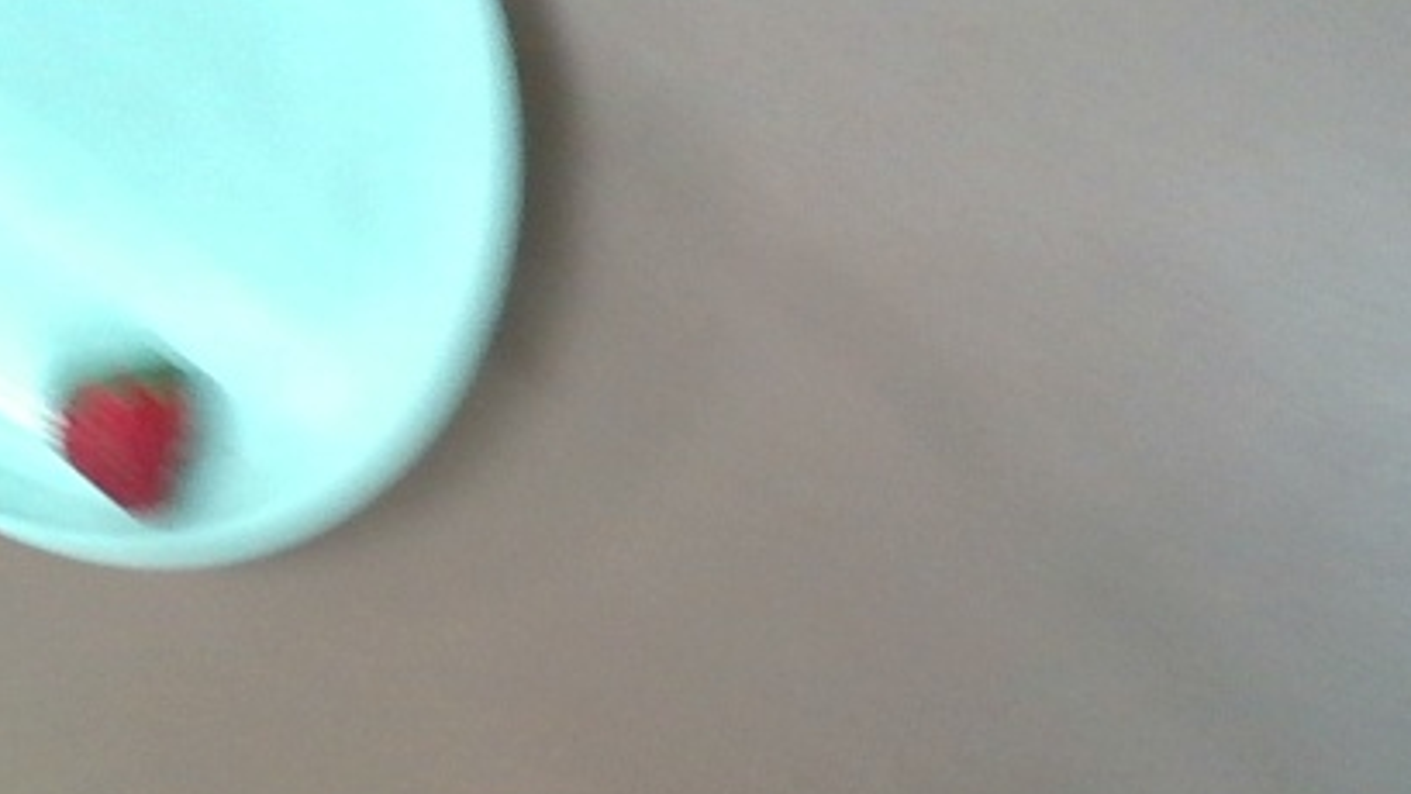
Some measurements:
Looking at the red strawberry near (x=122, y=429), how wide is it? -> The red strawberry near (x=122, y=429): about 2.8 cm.
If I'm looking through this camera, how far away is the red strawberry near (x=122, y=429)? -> Around 29.9 cm.
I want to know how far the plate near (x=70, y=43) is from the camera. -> Its depth is about 29.6 cm.
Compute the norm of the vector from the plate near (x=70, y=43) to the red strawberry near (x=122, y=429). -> Around 8.7 cm.
